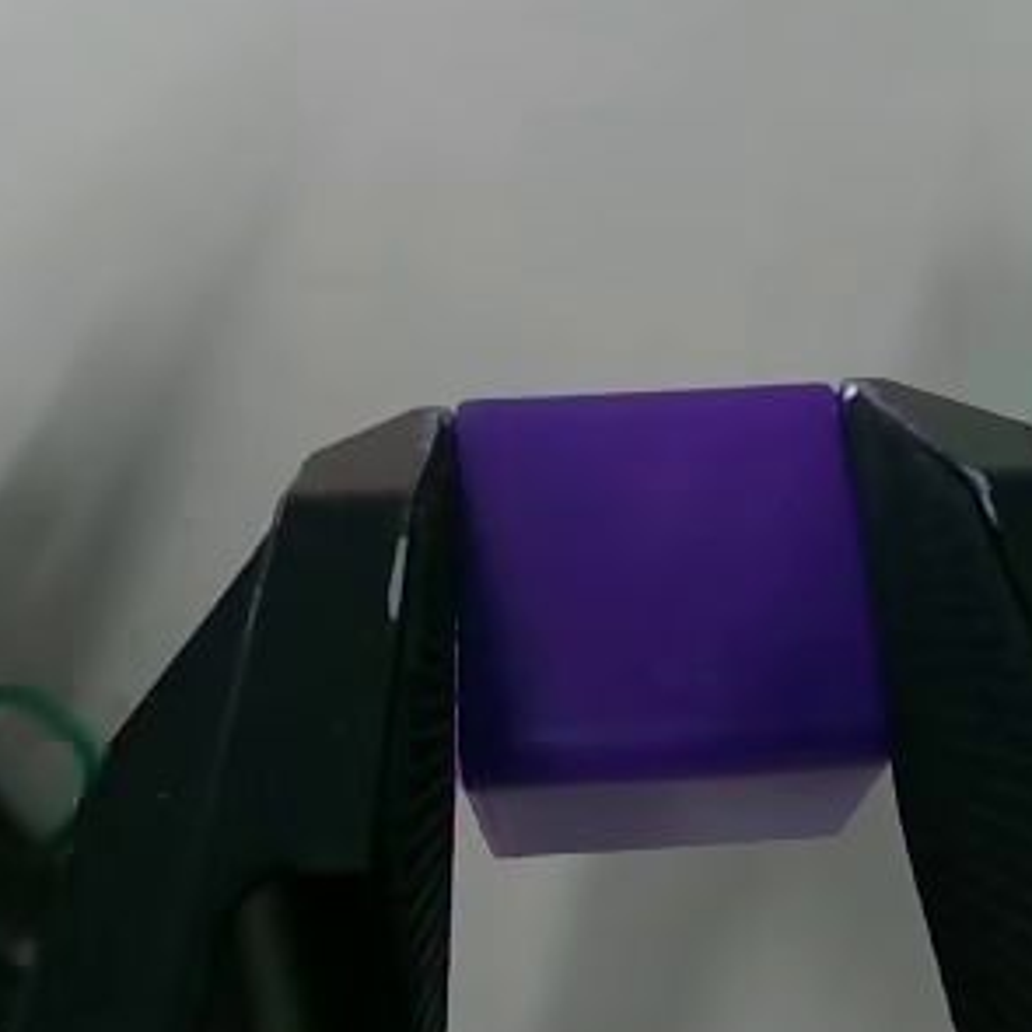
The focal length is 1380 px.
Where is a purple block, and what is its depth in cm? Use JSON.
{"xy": [666, 610], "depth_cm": 9.0}
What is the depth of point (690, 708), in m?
0.09
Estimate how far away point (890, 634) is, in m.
0.09
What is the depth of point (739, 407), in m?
0.10
